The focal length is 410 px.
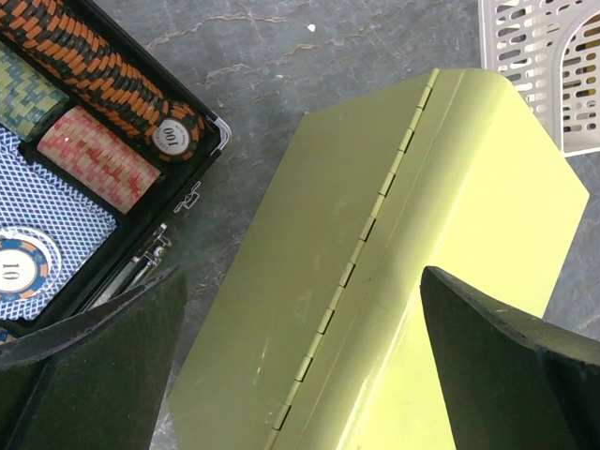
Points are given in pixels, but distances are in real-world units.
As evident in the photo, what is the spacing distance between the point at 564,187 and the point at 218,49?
0.272m

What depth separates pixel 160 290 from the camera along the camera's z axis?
0.123 m

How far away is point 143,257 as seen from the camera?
0.958 ft

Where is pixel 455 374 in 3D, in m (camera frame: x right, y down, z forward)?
(0.045, 0.043, 0.115)

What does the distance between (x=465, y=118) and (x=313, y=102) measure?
200mm

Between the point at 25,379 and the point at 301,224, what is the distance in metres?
0.209

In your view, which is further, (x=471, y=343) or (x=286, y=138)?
(x=286, y=138)

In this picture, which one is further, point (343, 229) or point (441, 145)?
point (343, 229)

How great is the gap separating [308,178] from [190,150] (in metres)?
0.091

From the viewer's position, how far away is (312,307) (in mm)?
209

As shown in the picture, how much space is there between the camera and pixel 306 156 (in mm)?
316

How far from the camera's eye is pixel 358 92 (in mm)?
387

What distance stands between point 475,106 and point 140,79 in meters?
0.214

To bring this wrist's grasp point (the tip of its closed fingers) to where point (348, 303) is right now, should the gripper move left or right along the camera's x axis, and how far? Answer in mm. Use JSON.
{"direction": "right", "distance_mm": 22}

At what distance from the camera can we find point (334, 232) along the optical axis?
22.5cm

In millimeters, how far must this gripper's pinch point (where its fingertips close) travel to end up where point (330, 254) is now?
70

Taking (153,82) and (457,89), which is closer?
(457,89)

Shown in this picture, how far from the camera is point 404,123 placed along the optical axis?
21.1 cm

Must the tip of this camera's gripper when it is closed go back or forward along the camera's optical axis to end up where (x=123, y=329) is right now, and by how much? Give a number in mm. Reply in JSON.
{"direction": "back", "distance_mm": 51}

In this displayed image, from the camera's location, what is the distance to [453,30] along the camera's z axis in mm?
427

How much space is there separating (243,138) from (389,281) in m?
0.211

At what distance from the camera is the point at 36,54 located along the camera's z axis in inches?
10.05

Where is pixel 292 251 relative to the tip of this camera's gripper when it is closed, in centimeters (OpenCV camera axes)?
(-0.6, -0.2, 11.1)

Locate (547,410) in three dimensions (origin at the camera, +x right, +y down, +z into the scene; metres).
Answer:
(0.045, 0.033, 0.071)

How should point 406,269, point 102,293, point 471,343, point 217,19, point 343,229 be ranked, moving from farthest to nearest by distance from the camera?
point 217,19 > point 102,293 > point 343,229 > point 406,269 > point 471,343

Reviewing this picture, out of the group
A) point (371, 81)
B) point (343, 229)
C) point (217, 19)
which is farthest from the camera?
point (371, 81)

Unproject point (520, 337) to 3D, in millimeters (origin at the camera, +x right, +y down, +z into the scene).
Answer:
(46, 23, 83)
